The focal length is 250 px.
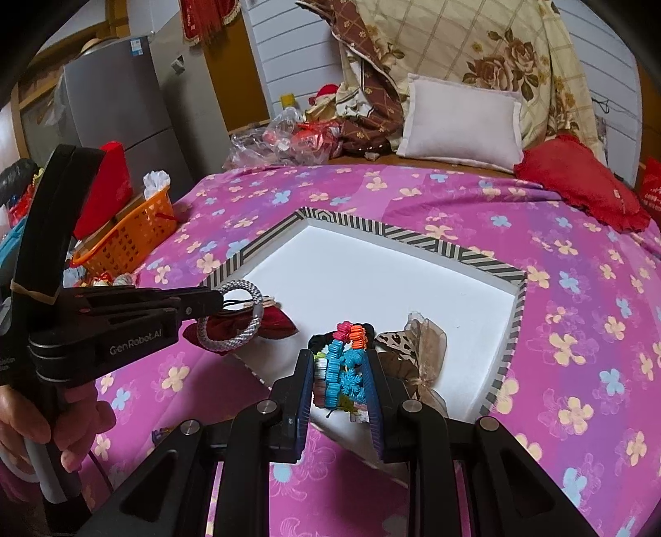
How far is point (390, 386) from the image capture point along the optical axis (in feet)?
0.28

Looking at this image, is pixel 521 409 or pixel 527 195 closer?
pixel 521 409

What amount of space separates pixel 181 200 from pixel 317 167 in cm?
42.7

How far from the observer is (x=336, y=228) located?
367mm

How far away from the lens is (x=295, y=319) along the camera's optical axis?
10.75 inches

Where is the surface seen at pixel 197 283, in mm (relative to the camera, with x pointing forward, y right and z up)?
(367, -216, 16)

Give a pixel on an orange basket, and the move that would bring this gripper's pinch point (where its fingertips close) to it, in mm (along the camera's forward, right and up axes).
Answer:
(128,236), offset (309, -474, 170)

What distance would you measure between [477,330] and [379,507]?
18.1cm

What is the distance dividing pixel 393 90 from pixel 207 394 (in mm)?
982

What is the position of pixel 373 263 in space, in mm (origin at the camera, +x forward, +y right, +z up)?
(311, 50, 38)

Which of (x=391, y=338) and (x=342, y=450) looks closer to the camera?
(x=342, y=450)

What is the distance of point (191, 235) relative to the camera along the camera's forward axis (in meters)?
0.51

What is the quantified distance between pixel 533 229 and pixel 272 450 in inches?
17.70

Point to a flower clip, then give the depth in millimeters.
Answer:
[277,322], 254 millimeters

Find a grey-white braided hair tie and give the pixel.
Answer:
[245,286]

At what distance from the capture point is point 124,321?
3.55 inches

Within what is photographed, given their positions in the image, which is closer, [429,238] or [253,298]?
[253,298]

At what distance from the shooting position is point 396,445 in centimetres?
6.2

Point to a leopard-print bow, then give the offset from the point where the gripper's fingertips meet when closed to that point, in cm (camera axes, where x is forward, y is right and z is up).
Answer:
(407, 343), offset (6.5, 5.8, -0.3)

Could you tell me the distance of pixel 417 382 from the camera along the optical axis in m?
0.17

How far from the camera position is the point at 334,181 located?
53.8 cm
